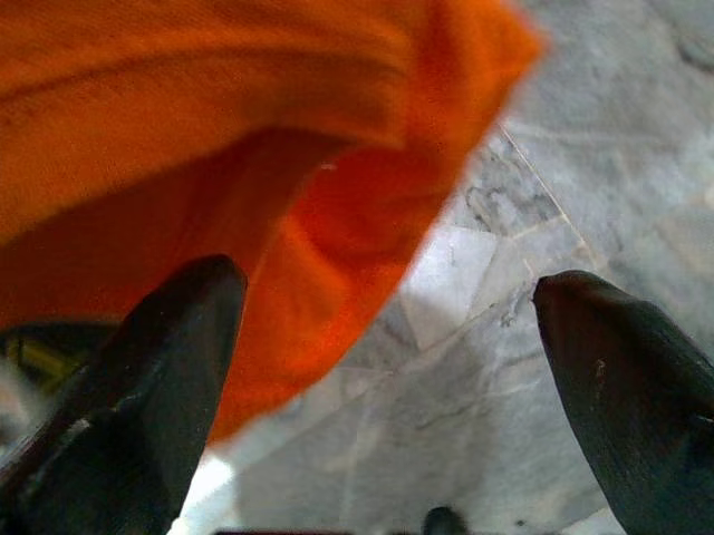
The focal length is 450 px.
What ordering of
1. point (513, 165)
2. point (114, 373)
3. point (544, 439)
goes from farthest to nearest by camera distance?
point (513, 165) → point (544, 439) → point (114, 373)

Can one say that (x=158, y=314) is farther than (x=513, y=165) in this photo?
No

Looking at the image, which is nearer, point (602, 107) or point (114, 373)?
point (114, 373)

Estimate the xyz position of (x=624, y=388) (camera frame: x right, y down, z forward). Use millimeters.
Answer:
(42, 19, 70)

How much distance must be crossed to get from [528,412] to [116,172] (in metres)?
0.74

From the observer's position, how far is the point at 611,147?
0.76 metres

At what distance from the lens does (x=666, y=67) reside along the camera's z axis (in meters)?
0.76

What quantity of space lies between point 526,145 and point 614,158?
0.15m

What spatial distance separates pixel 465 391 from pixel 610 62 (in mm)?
629

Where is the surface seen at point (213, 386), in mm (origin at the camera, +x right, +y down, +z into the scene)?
(-26, 23, 87)

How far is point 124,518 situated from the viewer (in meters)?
0.06

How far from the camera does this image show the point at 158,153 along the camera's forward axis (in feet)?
0.26

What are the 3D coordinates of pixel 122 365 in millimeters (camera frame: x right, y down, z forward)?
(-31, 14, 62)

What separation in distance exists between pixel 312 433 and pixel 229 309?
2.761ft

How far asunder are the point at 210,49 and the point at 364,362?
0.82m

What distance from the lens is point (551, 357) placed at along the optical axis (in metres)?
0.10

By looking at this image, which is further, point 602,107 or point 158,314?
point 602,107

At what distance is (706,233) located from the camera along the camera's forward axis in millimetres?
665

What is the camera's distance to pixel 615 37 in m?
0.81

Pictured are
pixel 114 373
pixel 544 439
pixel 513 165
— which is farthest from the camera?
pixel 513 165

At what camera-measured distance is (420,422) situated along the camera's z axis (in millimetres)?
775

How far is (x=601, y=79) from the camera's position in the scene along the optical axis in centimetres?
80.2

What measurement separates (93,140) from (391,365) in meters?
0.80
